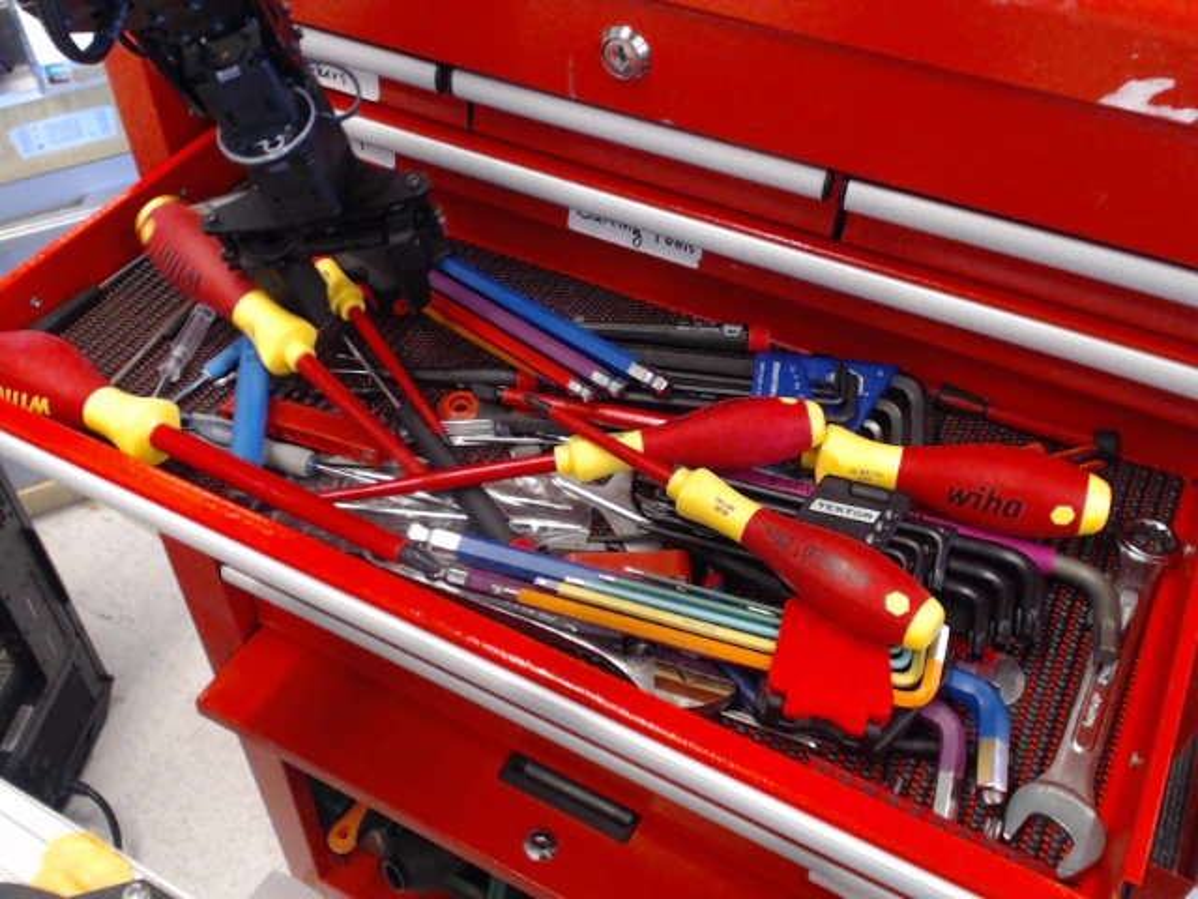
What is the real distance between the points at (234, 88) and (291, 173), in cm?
4.4
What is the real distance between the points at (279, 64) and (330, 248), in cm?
9.3
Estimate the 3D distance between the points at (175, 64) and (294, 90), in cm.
5.0
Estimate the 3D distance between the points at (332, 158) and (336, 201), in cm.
1.9
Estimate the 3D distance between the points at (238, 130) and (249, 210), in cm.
6.2
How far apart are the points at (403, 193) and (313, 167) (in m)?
0.040
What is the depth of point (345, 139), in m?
0.500
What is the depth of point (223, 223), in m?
0.495
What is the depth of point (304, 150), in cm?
44.8
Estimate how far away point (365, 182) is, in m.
0.490
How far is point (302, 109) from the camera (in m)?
0.453
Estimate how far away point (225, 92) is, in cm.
42.4
